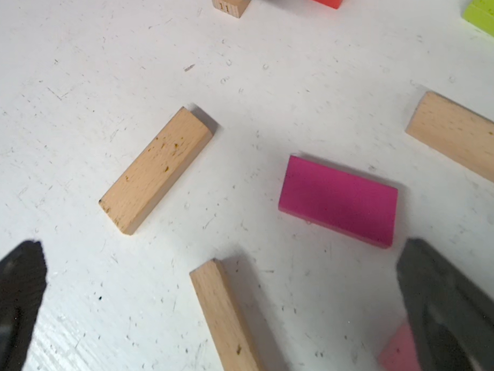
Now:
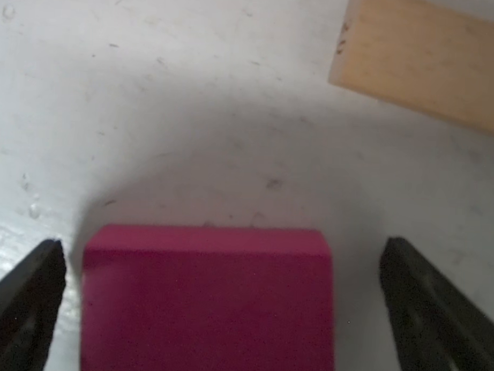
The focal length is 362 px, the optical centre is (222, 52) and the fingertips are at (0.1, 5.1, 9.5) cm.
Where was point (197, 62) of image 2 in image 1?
[344, 107]
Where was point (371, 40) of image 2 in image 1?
[426, 111]
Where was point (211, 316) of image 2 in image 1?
[340, 200]
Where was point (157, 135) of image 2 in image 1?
[320, 132]
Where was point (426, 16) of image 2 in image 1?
[453, 108]
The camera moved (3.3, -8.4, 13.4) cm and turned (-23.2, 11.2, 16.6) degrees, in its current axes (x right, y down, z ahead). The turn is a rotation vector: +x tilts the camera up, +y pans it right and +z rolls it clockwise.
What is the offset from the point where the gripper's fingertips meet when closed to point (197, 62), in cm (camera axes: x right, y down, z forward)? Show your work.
Match in image 1: (344, 107)
Lens distortion: small
With the camera's turn undone = (344, 107) rotated by (23.2, -11.2, -16.6) degrees = (261, -67)
Disparity in y = -67 − 62 = -129 px
Pixels from centre = -67 − 52 = -119 px
Depth = (focal length × move down − pixels from centre × move ahead) / disparity = (362 × (-8.4) − (-119) × 13.4) / (-129) = (-3040.8 − (-1594.6)) / (-129) = -1446.2 / (-129) = 11.2 cm
Right of the camera = (x − centre x) × depth / focal length = (197 − 222) × 11.2 / 362 = -0.8 cm
Down from the camera = (y − centre y) × depth / focal length = (62 − 52) × 11.2 / 362 = 0.3 cm
From the fingertips = (right, down, depth) − fingertips = (-0.8, 0.3, 11.2) − (0.1, 5.1, 9.5) = (-0.9, -4.8, 1.7) cm
Between the fingers? no
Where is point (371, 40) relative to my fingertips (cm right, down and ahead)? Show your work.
Match in image 1: (426, 111)
Lens distortion: small, but non-square pixels can throw off triangulation
Estimated depth ≈ 8.9 cm
Right of the camera = (x − centre x) × depth / focal length = (371 − 222) × 8.9 / 362 = 3.7 cm
Down from the camera = (y − centre y) × depth / focal length = (40 − 52) × 8.9 / 362 = -0.3 cm
From the fingertips = (right, down, depth) − fingertips = (3.7, -0.3, 8.9) − (0.1, 5.1, 9.5) = (3.6, -5.4, -0.6) cm
Between the fingers? no
